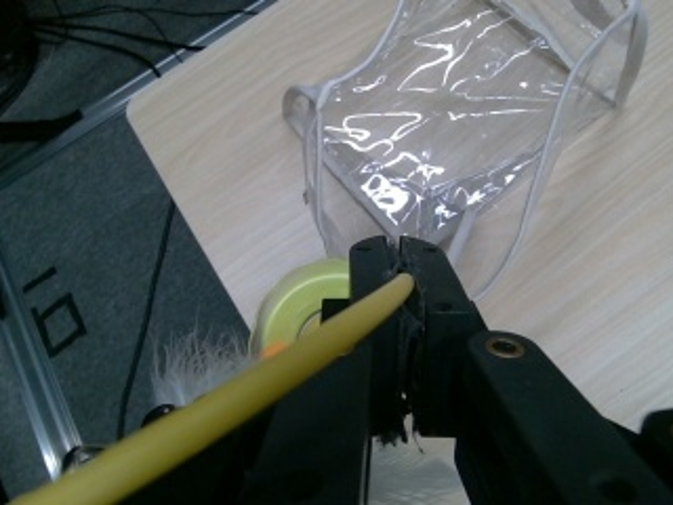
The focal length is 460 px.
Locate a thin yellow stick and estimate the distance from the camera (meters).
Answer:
(253, 390), 0.060 meters

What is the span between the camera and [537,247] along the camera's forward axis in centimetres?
39.8

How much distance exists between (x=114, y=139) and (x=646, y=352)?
1.312 m

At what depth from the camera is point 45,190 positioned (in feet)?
4.157

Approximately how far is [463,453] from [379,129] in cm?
40.7

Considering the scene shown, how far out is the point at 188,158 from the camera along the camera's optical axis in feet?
1.572

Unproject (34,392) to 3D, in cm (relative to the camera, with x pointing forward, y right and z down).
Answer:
(112.5, -73.0, 33.9)

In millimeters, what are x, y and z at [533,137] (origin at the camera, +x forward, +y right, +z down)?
(425, 187, -109)

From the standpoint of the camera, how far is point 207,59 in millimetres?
508

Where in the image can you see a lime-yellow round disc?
(299, 306)

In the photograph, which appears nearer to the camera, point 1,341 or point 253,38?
point 253,38

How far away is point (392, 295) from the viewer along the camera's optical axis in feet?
0.279

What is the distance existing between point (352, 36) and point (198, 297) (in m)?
0.793

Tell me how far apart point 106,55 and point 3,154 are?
404 mm

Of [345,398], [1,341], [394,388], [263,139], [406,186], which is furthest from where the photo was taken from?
[1,341]

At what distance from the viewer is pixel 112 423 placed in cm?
107.3

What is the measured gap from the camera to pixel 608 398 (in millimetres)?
358

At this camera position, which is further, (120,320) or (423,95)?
(120,320)

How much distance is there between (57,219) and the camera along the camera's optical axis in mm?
1236
